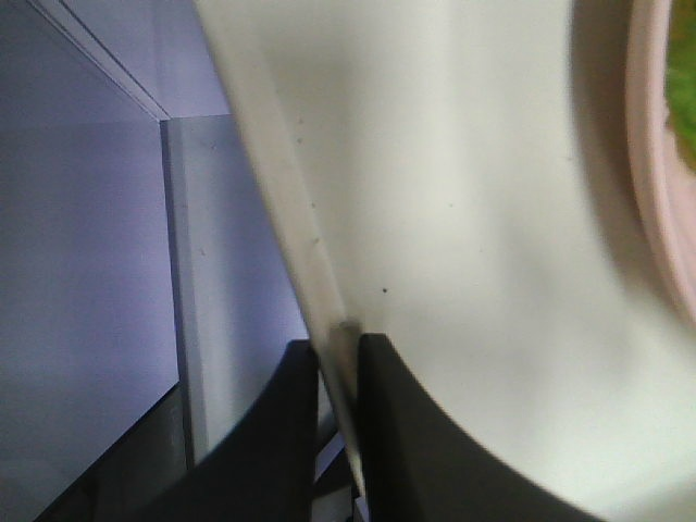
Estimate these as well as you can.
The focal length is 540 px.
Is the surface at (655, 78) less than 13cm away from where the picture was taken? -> Yes
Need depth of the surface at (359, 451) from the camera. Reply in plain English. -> 11.2cm, roughly.
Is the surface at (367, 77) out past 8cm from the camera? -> Yes
